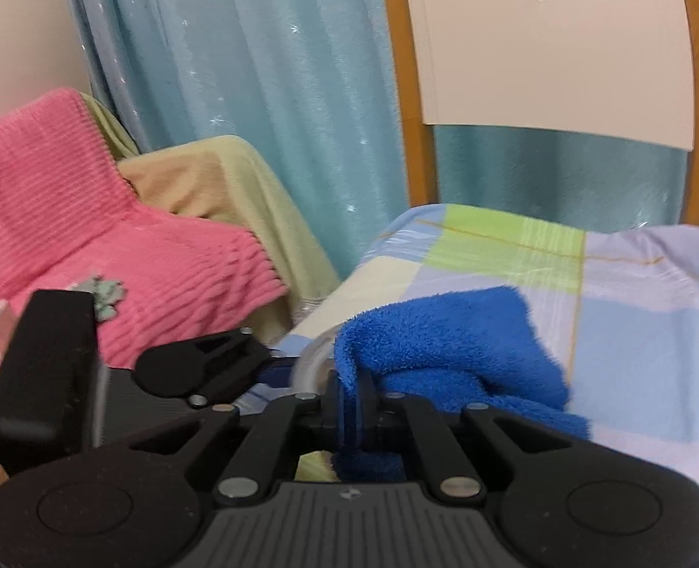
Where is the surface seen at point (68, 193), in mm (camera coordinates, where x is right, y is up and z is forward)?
(-740, 240, 774)

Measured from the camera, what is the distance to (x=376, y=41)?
48.2cm

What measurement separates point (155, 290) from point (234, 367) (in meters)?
0.393

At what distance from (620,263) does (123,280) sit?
720 millimetres

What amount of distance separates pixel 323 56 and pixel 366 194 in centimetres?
28.4

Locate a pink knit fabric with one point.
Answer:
(78,245)

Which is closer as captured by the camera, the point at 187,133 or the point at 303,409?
the point at 303,409

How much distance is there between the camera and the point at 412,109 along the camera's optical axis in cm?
42.6

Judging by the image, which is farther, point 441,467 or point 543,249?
point 543,249

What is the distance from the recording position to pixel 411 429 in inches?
3.14

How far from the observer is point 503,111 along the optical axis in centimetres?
36.8

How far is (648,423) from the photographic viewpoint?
7.63 inches

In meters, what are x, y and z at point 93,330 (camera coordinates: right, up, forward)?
(-0.116, -0.021, 0.142)

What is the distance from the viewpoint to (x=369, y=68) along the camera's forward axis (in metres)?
0.558

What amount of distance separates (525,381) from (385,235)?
390 mm

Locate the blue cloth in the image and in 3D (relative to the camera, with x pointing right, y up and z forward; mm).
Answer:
(450, 346), at (40, -25, 145)

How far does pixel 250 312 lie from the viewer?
0.591 meters

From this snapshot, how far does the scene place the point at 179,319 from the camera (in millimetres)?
514
